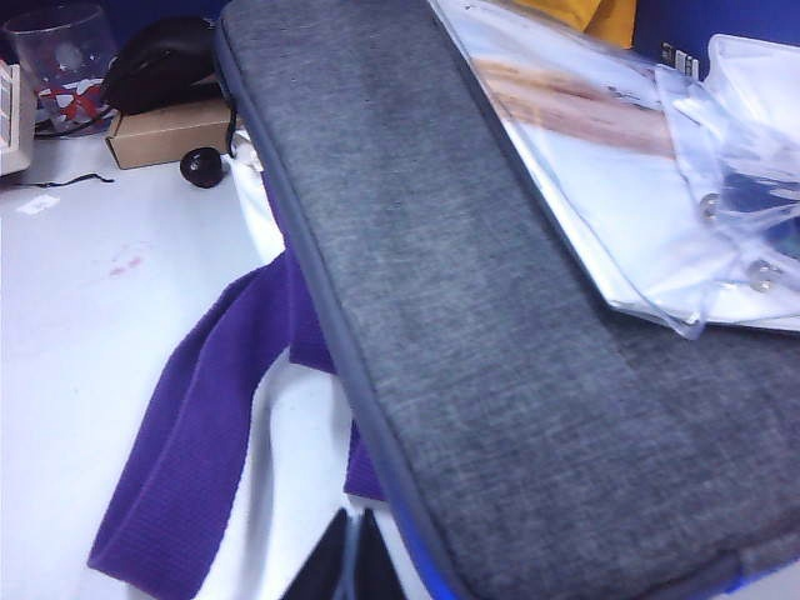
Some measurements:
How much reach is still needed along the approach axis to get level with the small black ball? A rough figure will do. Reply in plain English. Estimated 34 cm.
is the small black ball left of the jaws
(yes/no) Yes
